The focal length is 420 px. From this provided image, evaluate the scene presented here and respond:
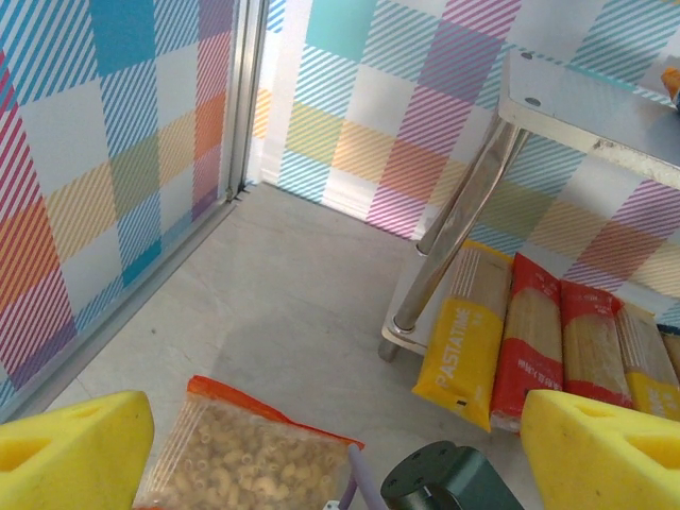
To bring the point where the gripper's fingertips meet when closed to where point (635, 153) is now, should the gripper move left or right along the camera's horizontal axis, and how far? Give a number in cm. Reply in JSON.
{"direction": "right", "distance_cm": 21.7}

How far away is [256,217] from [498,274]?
1.258 ft

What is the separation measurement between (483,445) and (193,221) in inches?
21.44

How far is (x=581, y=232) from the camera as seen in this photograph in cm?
65.3

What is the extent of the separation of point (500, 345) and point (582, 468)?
0.452 m

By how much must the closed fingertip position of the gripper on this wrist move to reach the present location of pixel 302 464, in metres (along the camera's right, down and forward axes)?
(-0.029, 0.154, 0.284)

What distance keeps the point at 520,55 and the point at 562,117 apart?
167mm

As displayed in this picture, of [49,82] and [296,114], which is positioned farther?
[296,114]

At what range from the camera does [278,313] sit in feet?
1.814

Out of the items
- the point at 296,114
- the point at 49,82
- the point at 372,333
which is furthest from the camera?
the point at 296,114

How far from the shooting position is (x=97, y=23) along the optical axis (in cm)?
35.5

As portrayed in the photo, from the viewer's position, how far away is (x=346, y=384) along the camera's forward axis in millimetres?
501

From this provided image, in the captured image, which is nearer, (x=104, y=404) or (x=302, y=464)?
(x=104, y=404)

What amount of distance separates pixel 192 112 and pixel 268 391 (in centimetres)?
38.2

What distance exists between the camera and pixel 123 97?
1.392 ft

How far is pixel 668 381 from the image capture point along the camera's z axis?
0.505 m

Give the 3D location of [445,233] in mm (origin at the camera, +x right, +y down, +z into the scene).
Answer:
(110, -23, 409)

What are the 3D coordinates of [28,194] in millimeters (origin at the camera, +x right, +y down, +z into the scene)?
(-264, -53, 356)

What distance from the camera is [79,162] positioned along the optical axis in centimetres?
39.8

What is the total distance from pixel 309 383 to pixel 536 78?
39.4 cm

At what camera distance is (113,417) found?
0.078 metres

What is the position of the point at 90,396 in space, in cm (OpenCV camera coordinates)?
(-24.6, 14.2, 41.8)

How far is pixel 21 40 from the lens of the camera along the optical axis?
29.8cm

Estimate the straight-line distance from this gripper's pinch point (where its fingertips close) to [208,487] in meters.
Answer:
0.315

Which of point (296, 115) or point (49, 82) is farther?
point (296, 115)

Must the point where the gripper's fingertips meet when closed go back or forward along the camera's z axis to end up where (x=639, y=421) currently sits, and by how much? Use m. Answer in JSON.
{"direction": "back", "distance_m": 0.019}

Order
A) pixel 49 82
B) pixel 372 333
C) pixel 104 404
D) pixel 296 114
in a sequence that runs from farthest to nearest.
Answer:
pixel 296 114
pixel 372 333
pixel 49 82
pixel 104 404
